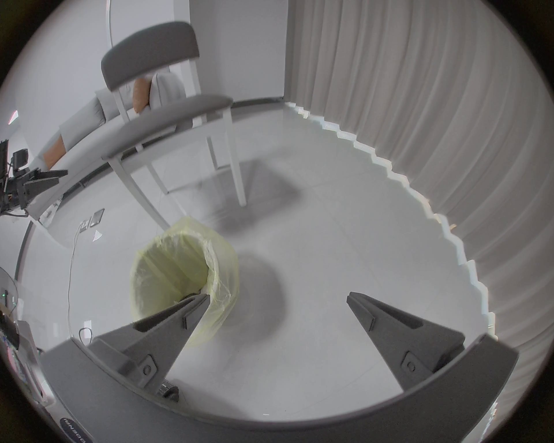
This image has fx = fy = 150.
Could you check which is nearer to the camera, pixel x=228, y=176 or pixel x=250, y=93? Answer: Pixel x=228, y=176.
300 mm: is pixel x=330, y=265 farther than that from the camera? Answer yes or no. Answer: Yes.
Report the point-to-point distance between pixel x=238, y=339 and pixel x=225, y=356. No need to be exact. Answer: 71 mm.
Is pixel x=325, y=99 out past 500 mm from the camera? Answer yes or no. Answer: Yes.
